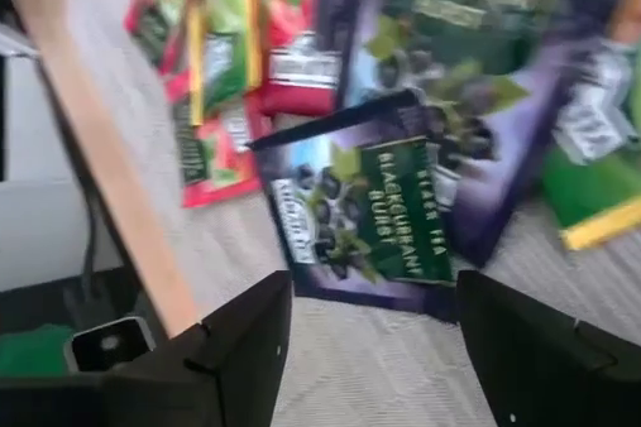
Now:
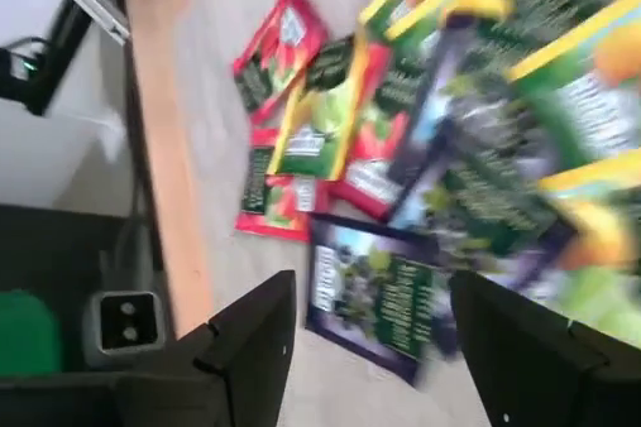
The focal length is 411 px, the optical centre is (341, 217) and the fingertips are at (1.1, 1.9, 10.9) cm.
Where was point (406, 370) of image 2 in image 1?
[433, 303]
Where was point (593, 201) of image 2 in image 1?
out of view
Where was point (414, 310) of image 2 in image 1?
[415, 213]
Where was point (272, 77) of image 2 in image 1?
[163, 9]
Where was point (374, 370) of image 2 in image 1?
[390, 320]
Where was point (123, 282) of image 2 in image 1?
[99, 315]
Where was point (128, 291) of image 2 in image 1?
[106, 322]
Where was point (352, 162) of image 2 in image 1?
[271, 53]
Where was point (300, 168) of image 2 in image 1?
[220, 95]
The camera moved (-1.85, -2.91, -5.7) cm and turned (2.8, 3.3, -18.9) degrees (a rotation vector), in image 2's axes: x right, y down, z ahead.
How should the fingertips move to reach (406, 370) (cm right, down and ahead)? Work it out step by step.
Same point in image 1: (433, 303)
Lens distortion: small
Corrected for the turn = (433, 303) rotated by (-2.8, -3.3, 18.9) degrees = (374, 345)
Shift in x = 374 - 406 = -32 px
Pixels from centre = 374 - 341 = 33 px
Depth = (focal length * move right - pixels from centre * move ahead) / shift = (411 * (-1.85) - 33 * (-5.7)) / (-32) = (-760.35 - (-188.1)) / (-32) = -572.25 / (-32) = 17.9 cm
Right of the camera = (x - centre x) * depth / focal length = (406 - 341) * 17.9 / 411 = 2.8 cm
Down from the camera = (y - centre y) * depth / focal length = (370 - 217) * 17.9 / 411 = 6.7 cm
From the fingertips = (right, down, depth) - fingertips = (2.8, 6.7, 17.9) - (1.1, 1.9, 10.9) = (1.7, 4.8, 7.0) cm
Between the fingers? no
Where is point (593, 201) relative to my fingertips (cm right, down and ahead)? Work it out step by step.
Same point in image 1: out of view, so can't triangulate
Depth ~ 13.3 cm
Right of the camera = (x - centre x) * depth / focal length = (593 - 341) * 13.3 / 411 = 8.2 cm
Down from the camera = (y - centre y) * depth / focal length = (201 - 217) * 13.3 / 411 = -0.5 cm
From the fingertips = (right, down, depth) - fingertips = (8.2, -0.5, 13.3) - (1.1, 1.9, 10.9) = (7.1, -2.4, 2.4) cm
Between the fingers? no
